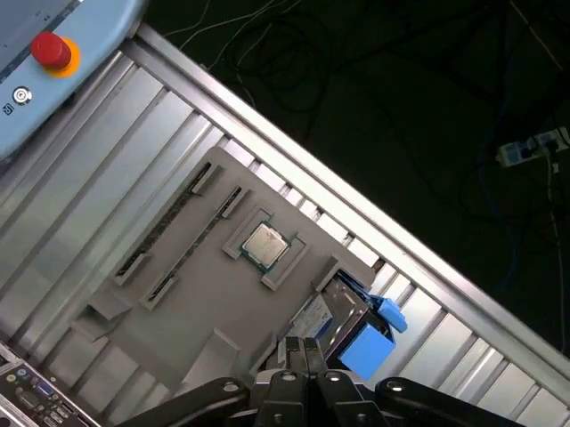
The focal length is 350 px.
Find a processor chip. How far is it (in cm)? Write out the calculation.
Position in the image: (265, 245)
Edge pixels: (252, 261), (277, 232)
Size in pixels = √((277 − 252)² + (261 − 232)²) = 38 px
Real size ≈ 3.6 cm
Distance from the camera = focal length × real size / size in pixels = 350 × 3.6 / 38 = 33.2 cm
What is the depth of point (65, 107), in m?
0.36
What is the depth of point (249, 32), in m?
1.21
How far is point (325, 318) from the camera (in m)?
0.25
